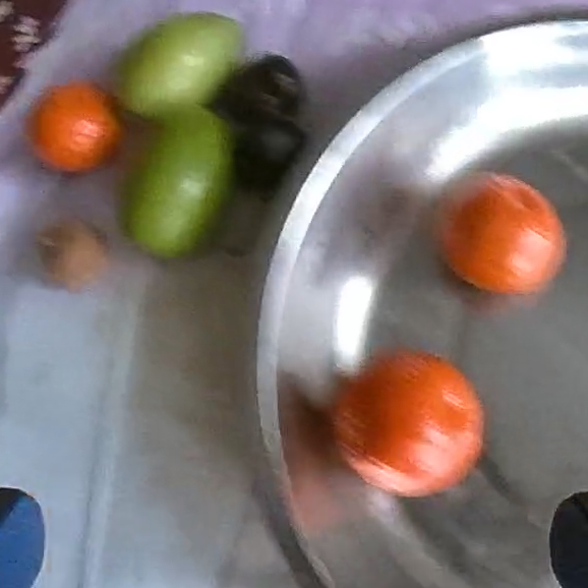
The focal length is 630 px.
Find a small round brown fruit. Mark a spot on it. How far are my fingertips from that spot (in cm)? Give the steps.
Where the fingertips would meet: pixel (295, 480), depth ≈ 12.9 cm
Small round brown fruit: pixel (73, 254), depth ≈ 21.2 cm
Ahead = object depth − fingertip depth = 21.2 − 12.9 = 8.3 cm
Right of the fingertips ≈ -7.8 cm
Down from the fingertips ≈ -5.5 cm
Straight-line distance = √(ahead² + right² + down²) = √(8.3² + (-7.8)² + (-5.5)²) = 12.6 cm
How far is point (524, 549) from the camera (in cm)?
17.6
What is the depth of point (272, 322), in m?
0.179
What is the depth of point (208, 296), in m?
0.216
